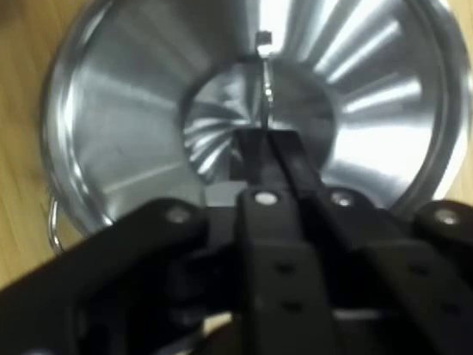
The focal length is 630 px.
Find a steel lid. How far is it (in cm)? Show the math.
Position in the image: (158, 51)
Endpoints: (45, 81), (466, 53)
Span in pixels = √((466 − 45)² + (81 − 53)²) = 422 px
Physical span ≈ 11.6 cm
Distance from the camera = focal length × physical span ÷ span in pixels = 630 × 11.6 ÷ 422 = 17.3 cm
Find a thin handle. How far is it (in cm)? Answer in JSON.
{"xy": [267, 80], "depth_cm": 17.5}
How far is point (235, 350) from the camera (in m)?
0.09
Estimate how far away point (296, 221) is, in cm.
11.9
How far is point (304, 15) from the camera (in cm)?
17.2
